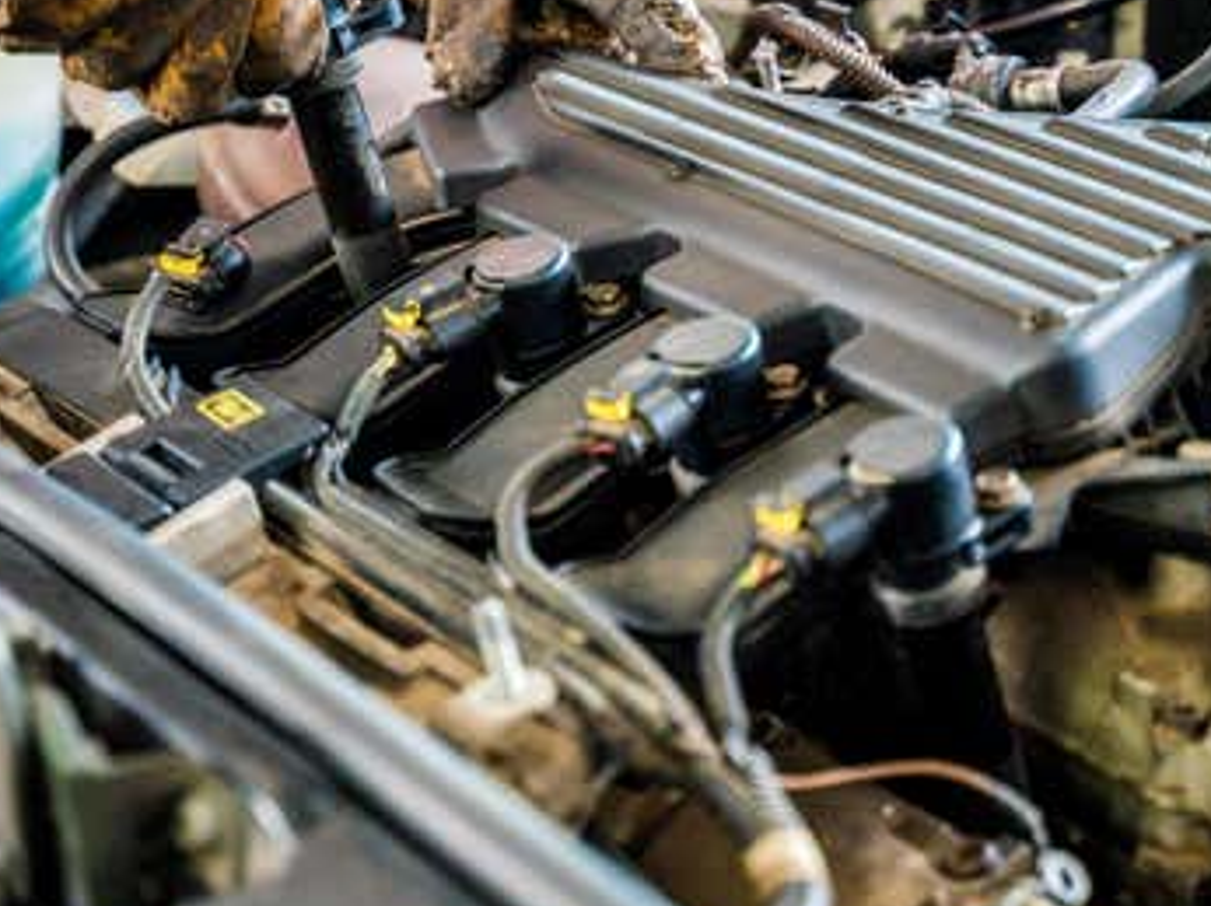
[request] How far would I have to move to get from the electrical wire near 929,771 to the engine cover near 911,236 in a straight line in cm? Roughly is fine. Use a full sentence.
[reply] From the electrical wire near 929,771 to the engine cover near 911,236 it is 23 centimetres.
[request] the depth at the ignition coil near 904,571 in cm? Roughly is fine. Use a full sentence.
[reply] The ignition coil near 904,571 lies at roughly 127 centimetres from the camera.
